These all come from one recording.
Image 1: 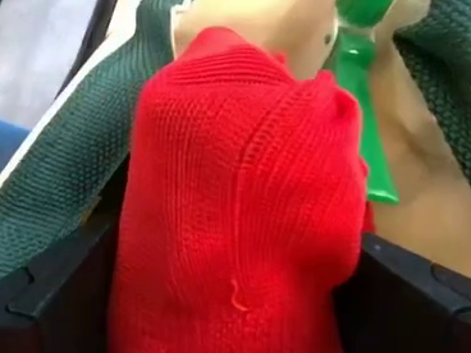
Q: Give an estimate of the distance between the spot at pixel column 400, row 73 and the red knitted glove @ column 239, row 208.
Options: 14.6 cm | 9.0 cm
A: 9.0 cm
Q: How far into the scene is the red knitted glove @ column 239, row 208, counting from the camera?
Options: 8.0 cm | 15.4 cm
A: 8.0 cm
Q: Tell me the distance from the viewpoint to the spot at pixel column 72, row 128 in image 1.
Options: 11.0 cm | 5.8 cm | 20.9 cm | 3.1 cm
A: 11.0 cm
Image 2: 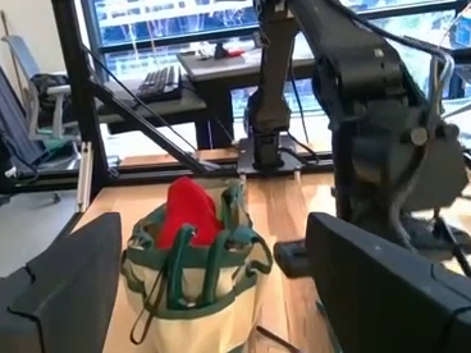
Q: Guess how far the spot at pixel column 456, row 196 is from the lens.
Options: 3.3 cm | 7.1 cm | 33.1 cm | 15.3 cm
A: 33.1 cm
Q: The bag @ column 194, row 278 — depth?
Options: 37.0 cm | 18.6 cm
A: 37.0 cm
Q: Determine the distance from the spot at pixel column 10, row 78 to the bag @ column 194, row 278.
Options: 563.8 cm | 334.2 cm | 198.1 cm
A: 334.2 cm
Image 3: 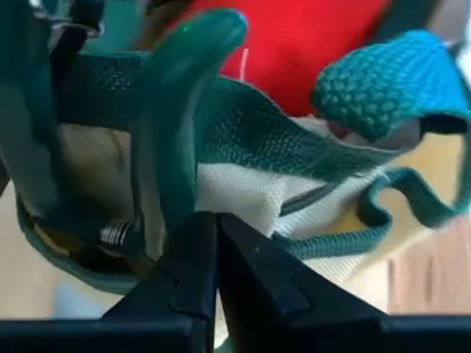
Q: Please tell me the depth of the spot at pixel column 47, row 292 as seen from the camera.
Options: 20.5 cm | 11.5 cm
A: 20.5 cm
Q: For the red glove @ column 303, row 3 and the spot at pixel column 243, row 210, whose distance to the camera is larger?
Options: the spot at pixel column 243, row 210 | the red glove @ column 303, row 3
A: the red glove @ column 303, row 3
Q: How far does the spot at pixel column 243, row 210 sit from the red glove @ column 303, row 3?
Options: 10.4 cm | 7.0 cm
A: 7.0 cm
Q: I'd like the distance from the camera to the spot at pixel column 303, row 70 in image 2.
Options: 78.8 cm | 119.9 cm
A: 119.9 cm
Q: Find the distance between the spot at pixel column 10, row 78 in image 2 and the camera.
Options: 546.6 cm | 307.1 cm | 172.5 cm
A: 307.1 cm
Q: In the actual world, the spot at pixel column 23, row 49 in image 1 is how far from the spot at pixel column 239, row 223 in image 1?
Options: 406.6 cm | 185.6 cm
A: 185.6 cm
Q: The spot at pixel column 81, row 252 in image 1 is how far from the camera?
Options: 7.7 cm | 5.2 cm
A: 7.7 cm
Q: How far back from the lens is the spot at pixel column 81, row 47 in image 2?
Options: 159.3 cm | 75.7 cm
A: 75.7 cm
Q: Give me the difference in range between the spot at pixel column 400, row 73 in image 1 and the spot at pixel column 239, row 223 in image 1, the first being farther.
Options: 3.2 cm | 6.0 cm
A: 6.0 cm
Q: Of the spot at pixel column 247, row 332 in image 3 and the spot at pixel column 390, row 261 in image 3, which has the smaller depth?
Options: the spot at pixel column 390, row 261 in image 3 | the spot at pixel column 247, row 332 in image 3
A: the spot at pixel column 247, row 332 in image 3
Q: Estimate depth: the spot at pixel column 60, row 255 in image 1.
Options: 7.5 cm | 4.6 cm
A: 7.5 cm
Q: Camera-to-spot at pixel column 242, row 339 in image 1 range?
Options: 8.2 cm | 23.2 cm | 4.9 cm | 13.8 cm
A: 8.2 cm
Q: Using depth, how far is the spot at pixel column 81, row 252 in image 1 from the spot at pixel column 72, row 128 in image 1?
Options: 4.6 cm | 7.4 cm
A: 4.6 cm
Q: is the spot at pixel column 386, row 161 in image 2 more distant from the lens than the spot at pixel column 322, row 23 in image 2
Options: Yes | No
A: No
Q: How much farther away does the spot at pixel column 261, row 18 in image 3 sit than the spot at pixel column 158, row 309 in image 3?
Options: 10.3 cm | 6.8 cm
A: 6.8 cm
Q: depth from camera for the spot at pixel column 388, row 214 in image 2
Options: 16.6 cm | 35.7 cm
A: 35.7 cm
